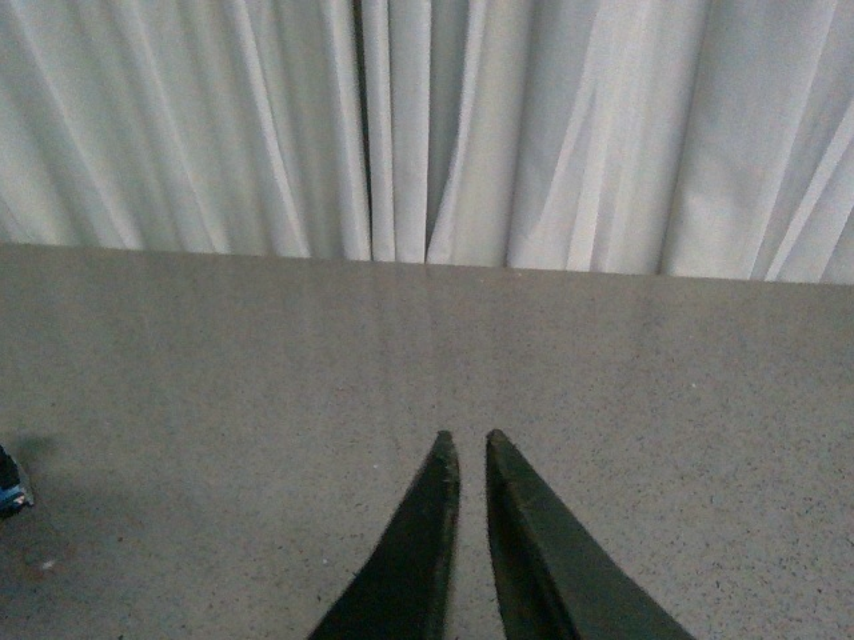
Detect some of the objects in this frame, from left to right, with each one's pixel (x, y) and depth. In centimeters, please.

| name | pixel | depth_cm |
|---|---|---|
| black and blue object | [16, 495] | 36.6 |
| white curtain | [698, 138] | 52.9 |

